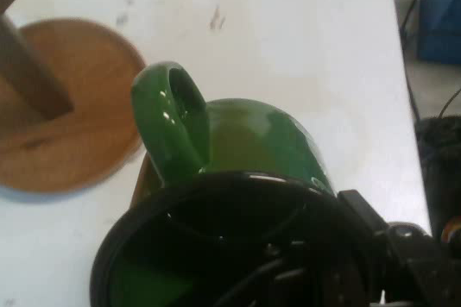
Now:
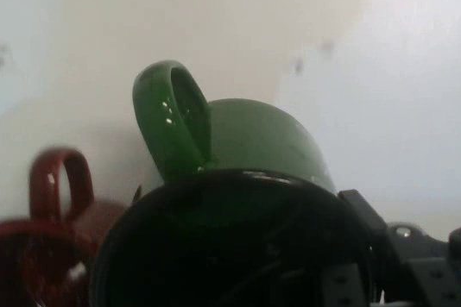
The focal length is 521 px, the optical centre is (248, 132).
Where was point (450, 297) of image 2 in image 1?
on the gripper
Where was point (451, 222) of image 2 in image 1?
out of view
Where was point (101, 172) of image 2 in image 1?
out of view
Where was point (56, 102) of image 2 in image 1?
out of view
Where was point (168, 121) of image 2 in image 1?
moved
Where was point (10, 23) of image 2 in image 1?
[20, 284]
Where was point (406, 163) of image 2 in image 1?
out of view
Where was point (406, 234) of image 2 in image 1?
on the gripper
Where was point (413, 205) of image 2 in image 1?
out of view
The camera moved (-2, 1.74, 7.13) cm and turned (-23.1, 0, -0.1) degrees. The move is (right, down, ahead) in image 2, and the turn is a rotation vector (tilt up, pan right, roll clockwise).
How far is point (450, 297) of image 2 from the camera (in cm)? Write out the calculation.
Same point in image 1: it moves with the camera, so can't triangulate
Depth ≈ 10.5 cm
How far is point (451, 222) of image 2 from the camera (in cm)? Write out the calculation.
Same point in image 1: out of view, so can't triangulate
Depth ≈ 31.9 cm
